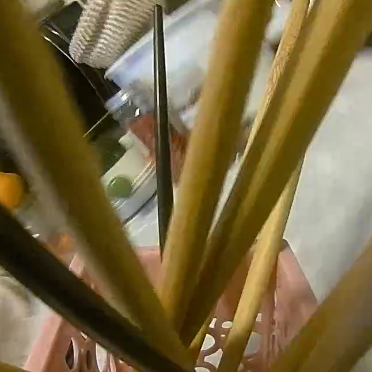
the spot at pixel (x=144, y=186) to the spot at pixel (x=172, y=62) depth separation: 2.6 in
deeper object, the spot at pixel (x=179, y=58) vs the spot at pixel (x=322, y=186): the spot at pixel (x=179, y=58)
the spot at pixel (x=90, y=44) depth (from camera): 18.8 in
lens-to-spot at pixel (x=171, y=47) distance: 16.6 in
